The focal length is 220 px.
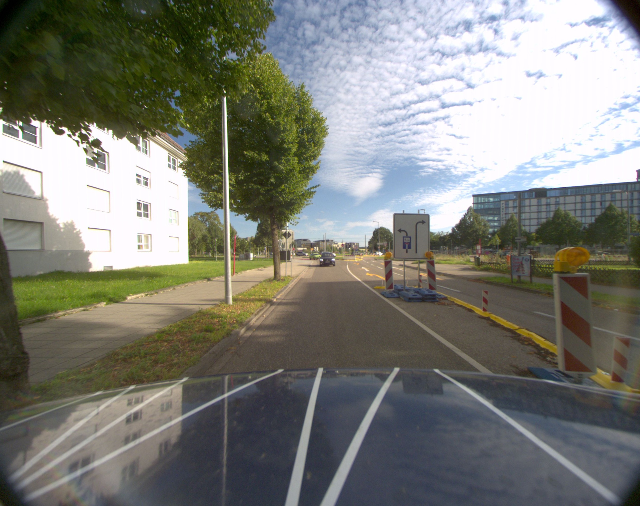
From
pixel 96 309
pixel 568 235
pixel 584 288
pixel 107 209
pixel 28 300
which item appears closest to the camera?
pixel 96 309

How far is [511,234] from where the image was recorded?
6258 cm

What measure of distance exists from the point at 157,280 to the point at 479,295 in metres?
14.1

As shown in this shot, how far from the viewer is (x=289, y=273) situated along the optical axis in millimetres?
17564

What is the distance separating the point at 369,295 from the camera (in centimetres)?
869

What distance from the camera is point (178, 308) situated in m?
6.46

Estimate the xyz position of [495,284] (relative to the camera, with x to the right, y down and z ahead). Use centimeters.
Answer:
(814, 135, 1051)

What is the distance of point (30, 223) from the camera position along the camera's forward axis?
11.4 m

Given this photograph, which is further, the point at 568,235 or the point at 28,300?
the point at 568,235

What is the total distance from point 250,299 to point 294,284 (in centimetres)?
488

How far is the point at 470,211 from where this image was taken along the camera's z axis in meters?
66.7

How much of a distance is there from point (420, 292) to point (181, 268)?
17.7 meters

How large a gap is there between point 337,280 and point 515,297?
8427 mm

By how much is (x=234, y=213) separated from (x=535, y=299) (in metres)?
13.7

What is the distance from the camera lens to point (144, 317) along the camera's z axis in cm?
555

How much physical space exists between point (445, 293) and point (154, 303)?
1036 cm

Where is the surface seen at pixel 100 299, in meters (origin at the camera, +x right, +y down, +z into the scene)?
(-6.27, 1.25, 6.38)

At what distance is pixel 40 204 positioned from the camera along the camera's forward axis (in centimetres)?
1185

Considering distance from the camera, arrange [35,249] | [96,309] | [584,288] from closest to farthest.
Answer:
[96,309], [584,288], [35,249]

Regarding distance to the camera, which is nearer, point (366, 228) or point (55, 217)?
point (366, 228)

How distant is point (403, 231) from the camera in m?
7.73

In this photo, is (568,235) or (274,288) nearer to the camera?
(274,288)

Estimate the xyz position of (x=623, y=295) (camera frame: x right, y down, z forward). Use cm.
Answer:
(1037, 137, 771)
